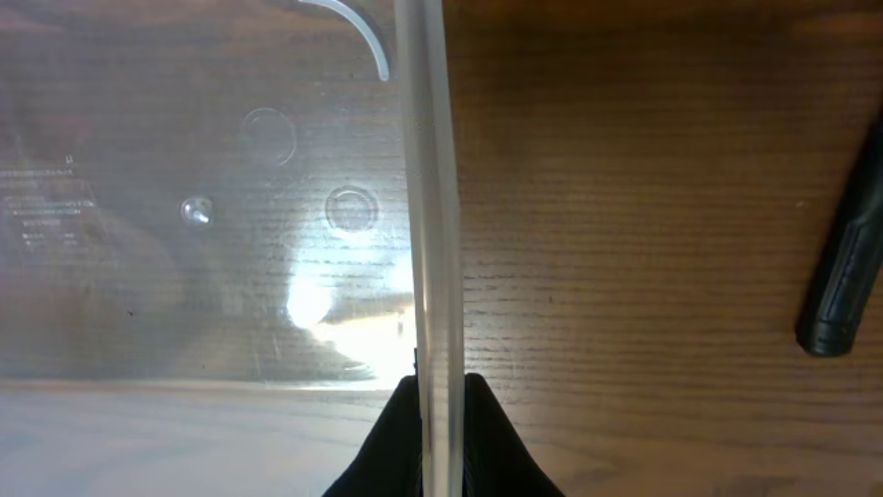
1. by how far is the container @ (228, 177) above or below the gripper axis in the wrist cam image
Options: down by 2.5 cm | up by 2.5 cm
up by 2.5 cm
2. Is the black-handled screwdriver @ (842, 285) less than 20 cm away from the gripper tips or not?
Options: Yes | No
Yes
3. How deep is the container @ (228, 177) relative to the fingertips, in the gripper's pointing direction?
Options: 3.5 cm | 9.0 cm | 5.6 cm | 2.1 cm
9.0 cm
4. Camera view: the container @ (228, 177) left or right of the gripper?
Options: left | right
left
